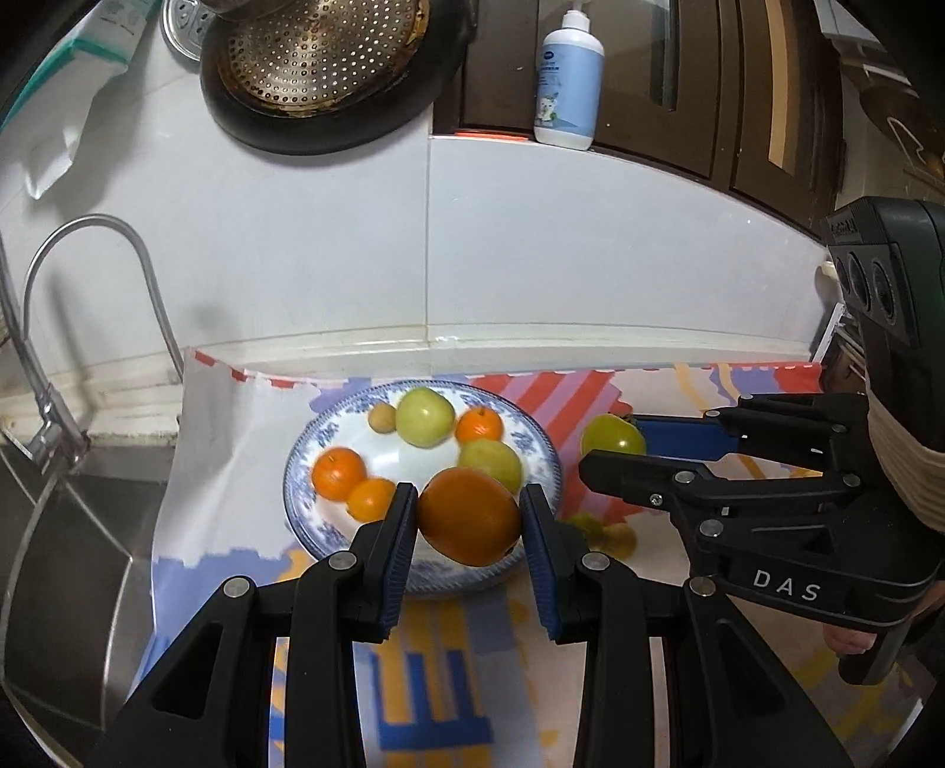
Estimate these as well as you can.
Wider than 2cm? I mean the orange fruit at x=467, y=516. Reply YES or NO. YES
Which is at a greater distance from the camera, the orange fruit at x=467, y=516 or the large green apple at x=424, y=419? large green apple
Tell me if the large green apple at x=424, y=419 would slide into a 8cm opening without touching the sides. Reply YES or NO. YES
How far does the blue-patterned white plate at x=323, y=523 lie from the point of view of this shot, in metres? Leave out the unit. 0.23
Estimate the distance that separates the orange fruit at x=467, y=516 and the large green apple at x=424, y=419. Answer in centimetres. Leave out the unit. 18
